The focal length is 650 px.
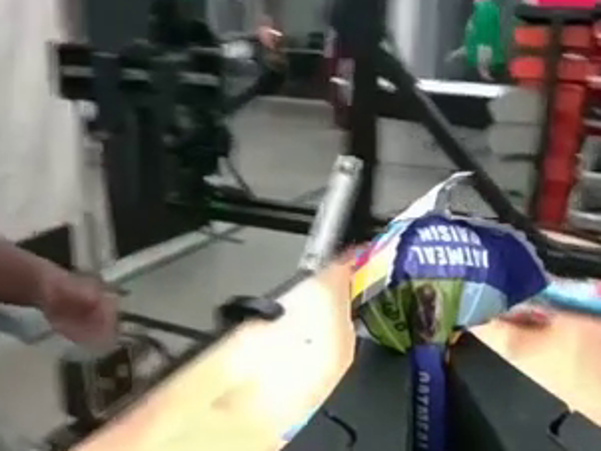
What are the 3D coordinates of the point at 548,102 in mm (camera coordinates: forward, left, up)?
(2323, -915, 453)

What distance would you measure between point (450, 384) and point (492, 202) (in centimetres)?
64.6

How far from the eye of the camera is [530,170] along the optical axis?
2.47 meters

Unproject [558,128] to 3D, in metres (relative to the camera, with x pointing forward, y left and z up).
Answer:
(2.274, -0.933, 0.350)

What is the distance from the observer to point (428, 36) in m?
5.08

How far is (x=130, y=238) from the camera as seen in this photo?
295.3 cm

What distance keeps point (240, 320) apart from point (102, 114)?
0.29m

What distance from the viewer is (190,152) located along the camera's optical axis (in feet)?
2.80

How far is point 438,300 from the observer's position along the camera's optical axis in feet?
0.31

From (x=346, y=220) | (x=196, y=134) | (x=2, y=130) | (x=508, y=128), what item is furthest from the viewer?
(x=508, y=128)

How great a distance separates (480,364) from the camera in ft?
0.28

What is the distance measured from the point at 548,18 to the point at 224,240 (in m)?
1.83

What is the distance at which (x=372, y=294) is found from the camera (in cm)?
9.6

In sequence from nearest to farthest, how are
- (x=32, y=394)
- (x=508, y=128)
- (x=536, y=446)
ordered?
(x=536, y=446) < (x=32, y=394) < (x=508, y=128)

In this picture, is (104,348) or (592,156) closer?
(104,348)

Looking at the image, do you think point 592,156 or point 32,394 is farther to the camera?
point 592,156

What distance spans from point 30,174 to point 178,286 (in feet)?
2.33

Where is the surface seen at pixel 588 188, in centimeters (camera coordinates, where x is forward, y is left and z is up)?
(214.7, -99.0, 12.7)

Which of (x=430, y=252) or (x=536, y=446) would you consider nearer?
(x=536, y=446)

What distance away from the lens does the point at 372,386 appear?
0.08 metres

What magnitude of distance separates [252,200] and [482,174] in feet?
1.04

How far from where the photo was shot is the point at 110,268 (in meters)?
2.88

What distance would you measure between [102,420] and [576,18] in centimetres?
222.1
